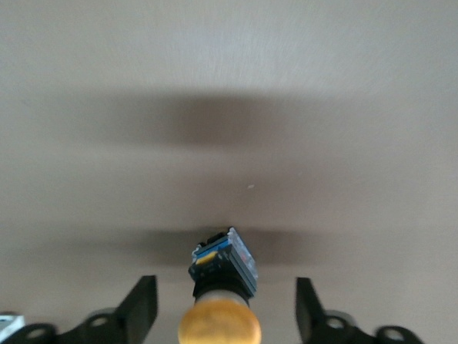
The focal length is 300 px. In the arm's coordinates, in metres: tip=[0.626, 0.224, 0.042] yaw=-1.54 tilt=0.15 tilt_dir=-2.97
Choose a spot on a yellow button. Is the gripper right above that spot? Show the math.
Yellow button: pixel (219, 334)
Where the gripper would land: (228, 290)
Gap right in the image ≈ -0.003 m
Gap up in the image ≈ 0.000 m
Image right, in the arm's axes = (cos(yaw), sin(yaw)) = (cos(-1.54), sin(-1.54)) = (0.031, -1.000)
Image up, in the arm's axes = (-sin(yaw), cos(yaw)) = (1.000, 0.031)
Move = gap right × image right + gap up × image up = -0.003 × (0.031, -1.000) + 0.000 × (1.000, 0.031) = (0.000, 0.003) m
Target = tip + move = (0.626, 0.224) + (0.000, 0.003) = (0.626, 0.227) m
Length of the move = √(0.000² + 0.003²) = 0.003 m
Lined up (within 0.02 m)? 0.003 < 0.02, so yes
